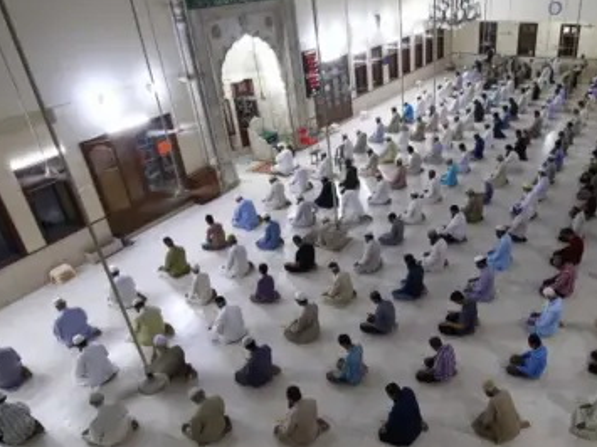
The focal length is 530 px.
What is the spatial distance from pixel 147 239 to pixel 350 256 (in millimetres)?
4080

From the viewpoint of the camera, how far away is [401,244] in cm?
936

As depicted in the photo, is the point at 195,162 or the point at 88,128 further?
the point at 195,162

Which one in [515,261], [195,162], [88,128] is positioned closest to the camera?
[515,261]

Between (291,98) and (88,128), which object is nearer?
(88,128)

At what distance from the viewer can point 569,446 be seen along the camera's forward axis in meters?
5.23

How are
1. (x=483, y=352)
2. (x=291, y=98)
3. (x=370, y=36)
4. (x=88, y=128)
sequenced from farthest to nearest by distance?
(x=370, y=36)
(x=291, y=98)
(x=88, y=128)
(x=483, y=352)

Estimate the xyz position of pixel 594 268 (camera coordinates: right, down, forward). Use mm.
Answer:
(4863, 735, 7972)

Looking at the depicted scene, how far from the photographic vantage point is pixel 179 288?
29.8ft

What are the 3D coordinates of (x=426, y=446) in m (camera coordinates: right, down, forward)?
(1.40, 2.44, 5.57)

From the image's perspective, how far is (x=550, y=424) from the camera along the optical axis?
551cm

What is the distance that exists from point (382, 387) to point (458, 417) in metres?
1.02

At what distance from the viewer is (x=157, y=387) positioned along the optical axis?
6998 millimetres

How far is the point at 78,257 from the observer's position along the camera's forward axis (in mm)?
10230

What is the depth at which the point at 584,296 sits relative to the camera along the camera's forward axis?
7359mm

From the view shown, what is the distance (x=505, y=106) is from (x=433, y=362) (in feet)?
36.3

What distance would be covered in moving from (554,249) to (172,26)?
8.44 meters

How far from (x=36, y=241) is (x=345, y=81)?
10.1 metres

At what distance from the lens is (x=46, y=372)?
7.77 metres

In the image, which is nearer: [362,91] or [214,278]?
[214,278]

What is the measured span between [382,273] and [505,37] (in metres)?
16.7

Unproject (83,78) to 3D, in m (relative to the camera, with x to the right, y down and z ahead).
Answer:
(-3.54, -2.46, 9.78)

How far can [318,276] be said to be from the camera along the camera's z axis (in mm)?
8833
